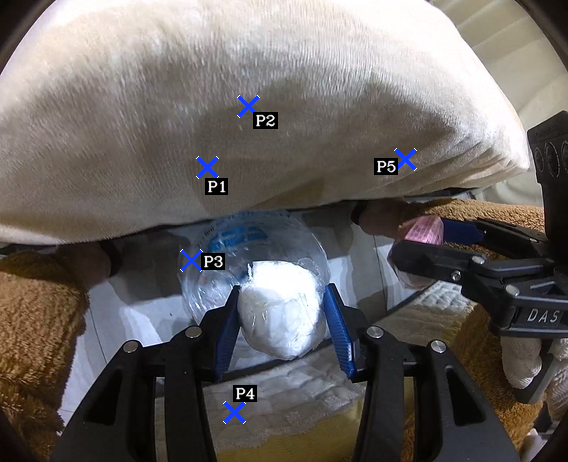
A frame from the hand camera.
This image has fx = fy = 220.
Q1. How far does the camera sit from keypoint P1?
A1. 9.7cm.

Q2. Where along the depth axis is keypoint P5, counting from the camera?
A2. 14.2cm.

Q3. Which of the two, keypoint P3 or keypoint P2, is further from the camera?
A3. Keypoint P3.

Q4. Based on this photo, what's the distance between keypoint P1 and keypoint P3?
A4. 24.6cm.

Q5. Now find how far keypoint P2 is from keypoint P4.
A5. 34.7cm.

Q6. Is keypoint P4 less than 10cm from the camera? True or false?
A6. False.

